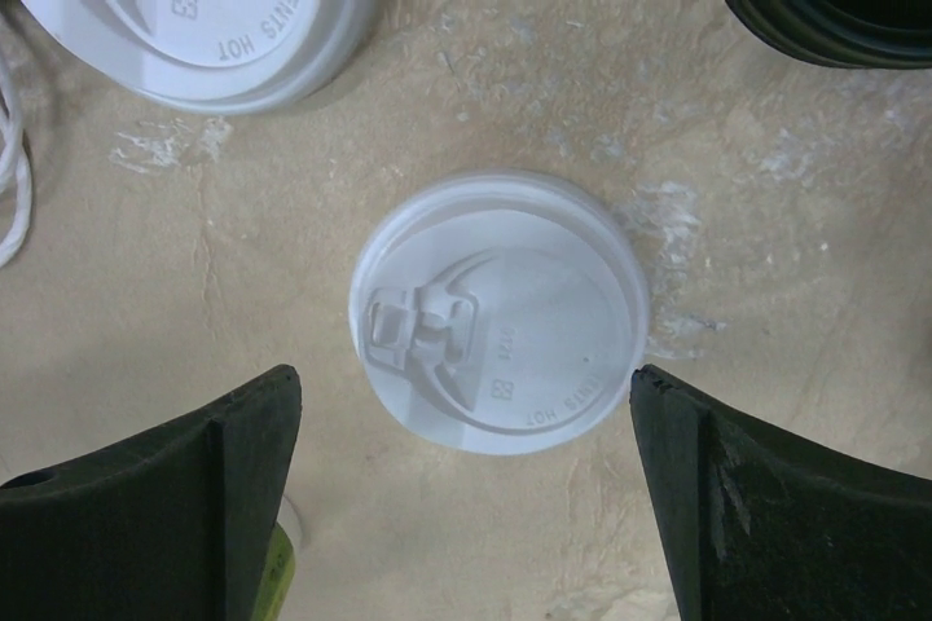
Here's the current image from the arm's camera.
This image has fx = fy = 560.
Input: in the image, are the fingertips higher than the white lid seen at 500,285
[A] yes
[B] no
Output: [B]
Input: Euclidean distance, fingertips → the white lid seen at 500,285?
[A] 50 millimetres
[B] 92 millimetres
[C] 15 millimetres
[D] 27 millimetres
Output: [D]
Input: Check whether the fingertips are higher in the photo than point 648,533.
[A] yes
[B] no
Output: [A]
